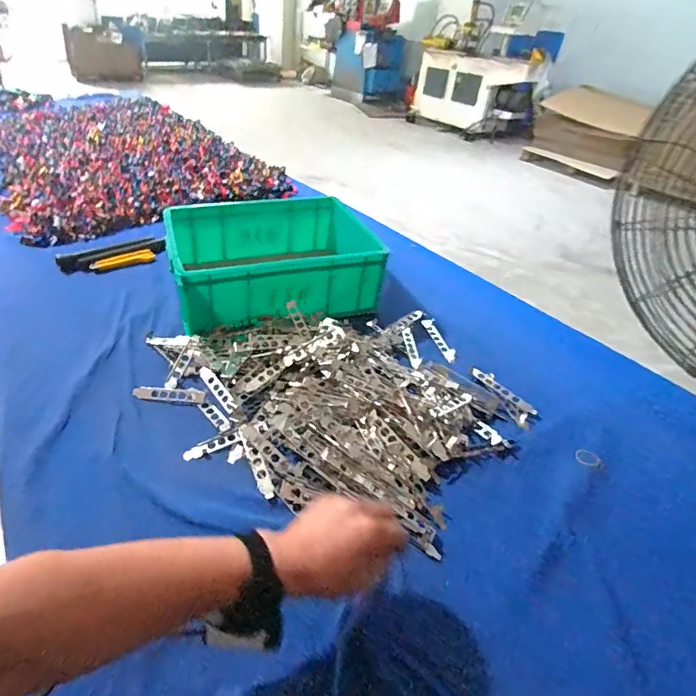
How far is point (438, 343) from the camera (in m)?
0.862
